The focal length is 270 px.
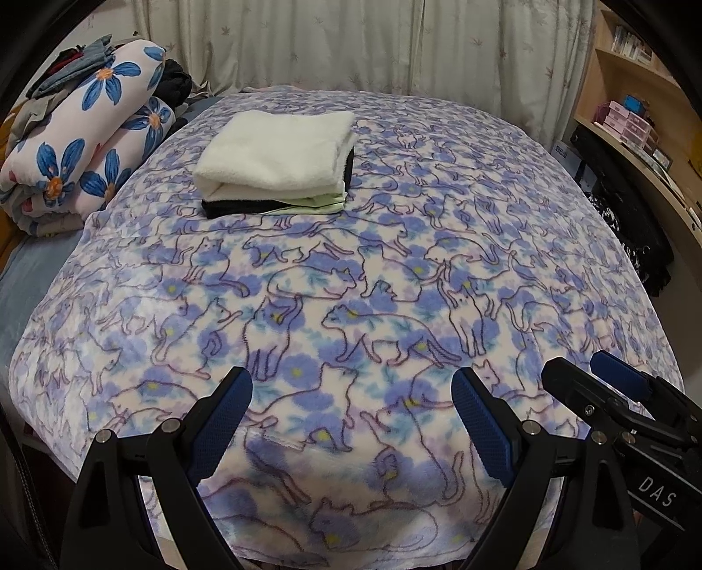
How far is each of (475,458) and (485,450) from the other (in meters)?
0.187

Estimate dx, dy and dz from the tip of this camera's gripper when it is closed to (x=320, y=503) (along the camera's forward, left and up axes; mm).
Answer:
(47, 24, -139)

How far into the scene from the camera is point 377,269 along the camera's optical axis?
37.2 centimetres

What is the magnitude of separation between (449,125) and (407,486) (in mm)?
1000

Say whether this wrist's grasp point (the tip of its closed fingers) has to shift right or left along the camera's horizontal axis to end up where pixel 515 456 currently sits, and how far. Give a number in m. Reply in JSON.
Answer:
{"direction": "right", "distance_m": 0.049}

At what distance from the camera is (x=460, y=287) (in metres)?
0.363

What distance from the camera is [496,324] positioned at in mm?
324

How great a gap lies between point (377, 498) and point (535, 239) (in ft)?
1.766

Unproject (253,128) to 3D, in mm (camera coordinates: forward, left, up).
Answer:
(451, 198, 347)

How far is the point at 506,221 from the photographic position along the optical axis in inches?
18.76

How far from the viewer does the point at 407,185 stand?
50.6 cm

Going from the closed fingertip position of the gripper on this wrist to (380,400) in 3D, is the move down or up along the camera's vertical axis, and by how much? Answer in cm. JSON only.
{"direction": "down", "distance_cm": 6.9}

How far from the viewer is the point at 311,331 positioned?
0.994ft

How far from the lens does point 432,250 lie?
0.406m

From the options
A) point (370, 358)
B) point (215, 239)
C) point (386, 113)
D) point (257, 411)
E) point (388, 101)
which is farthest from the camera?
point (388, 101)

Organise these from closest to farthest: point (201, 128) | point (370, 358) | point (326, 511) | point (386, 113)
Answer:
1. point (326, 511)
2. point (370, 358)
3. point (201, 128)
4. point (386, 113)

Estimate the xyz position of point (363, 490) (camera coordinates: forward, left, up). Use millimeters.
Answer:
(189, -12, -166)

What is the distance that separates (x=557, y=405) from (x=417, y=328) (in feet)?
0.723

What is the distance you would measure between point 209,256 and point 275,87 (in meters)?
1.241

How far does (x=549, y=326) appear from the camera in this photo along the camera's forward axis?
329 millimetres

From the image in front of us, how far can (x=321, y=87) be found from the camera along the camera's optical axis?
3.576 ft

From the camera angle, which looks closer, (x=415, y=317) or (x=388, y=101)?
(x=415, y=317)

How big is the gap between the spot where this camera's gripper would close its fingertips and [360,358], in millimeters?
159

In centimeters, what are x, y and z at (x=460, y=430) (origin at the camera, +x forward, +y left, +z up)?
(23.2, -11.2, -13.5)

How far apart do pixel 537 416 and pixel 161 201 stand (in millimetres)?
747

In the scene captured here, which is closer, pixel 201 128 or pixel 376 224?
pixel 376 224
